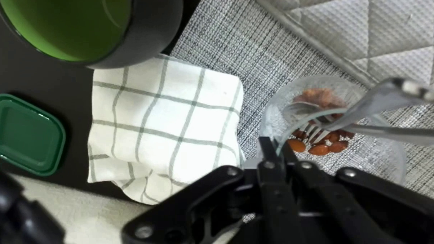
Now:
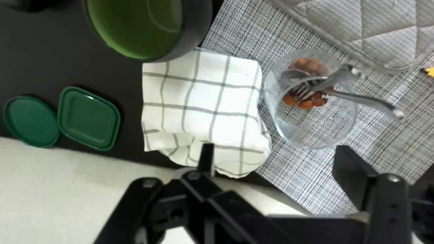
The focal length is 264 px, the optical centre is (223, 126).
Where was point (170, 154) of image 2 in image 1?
[124, 187]
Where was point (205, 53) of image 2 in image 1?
[173, 63]
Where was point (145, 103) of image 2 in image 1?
[94, 121]
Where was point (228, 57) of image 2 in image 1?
[203, 69]
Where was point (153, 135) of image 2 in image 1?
[102, 162]
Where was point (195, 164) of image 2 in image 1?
[153, 202]
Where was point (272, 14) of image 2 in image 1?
[259, 20]
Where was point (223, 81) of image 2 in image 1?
[194, 99]
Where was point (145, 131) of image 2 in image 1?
[91, 156]
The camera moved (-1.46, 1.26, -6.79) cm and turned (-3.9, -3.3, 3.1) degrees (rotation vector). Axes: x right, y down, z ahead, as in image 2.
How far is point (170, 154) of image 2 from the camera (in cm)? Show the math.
Same point in image 1: (124, 187)
Lens distortion: small
Without the rotation = (124, 187) rotated by (3.9, 3.3, -3.1) degrees = (145, 172)
Parallax in x = 145 − 170 = -25 px
Pixels from centre = 145 − 223 = -78 px
Depth = (focal length × move right − pixels from centre × move ahead) / parallax = (264 × (-1.46) − (-78) × (-6.79)) / (-25) = (-385.44 − 529.62) / (-25) = -915.06 / (-25) = 36.6 cm
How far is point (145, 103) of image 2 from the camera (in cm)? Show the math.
Same point in image 1: (94, 121)
Lens distortion: small
Without the rotation = (94, 121) rotated by (3.9, 3.3, -3.1) degrees = (111, 110)
Parallax in x = 111 − 145 = -34 px
Pixels from centre = 111 − 223 = -112 px
Depth = (focal length × move right − pixels from centre × move ahead) / parallax = (264 × (-1.46) − (-112) × (-6.79)) / (-34) = (-385.44 − 760.48) / (-34) = -1145.92 / (-34) = 33.7 cm
